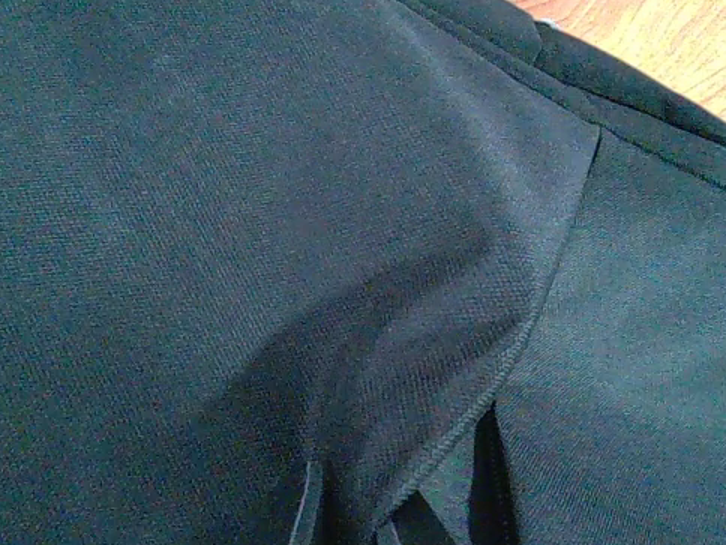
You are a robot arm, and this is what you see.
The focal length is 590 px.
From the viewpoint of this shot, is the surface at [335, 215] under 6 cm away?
No
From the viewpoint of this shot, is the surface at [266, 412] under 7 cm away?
No
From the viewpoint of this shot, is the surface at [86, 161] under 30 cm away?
Yes
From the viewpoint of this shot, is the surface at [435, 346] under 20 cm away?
Yes
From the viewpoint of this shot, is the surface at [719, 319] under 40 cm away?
Yes
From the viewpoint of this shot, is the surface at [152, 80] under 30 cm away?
Yes
